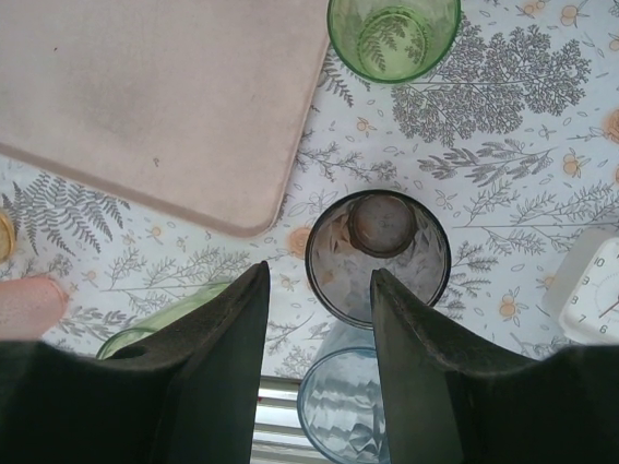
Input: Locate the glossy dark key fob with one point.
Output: I can't tell, because I don't see any glossy dark key fob.
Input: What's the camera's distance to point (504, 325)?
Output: 37.6 cm
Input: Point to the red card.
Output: I'd need a view that shows the red card, and this one doesn't.
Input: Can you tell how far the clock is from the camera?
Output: 32.6 cm
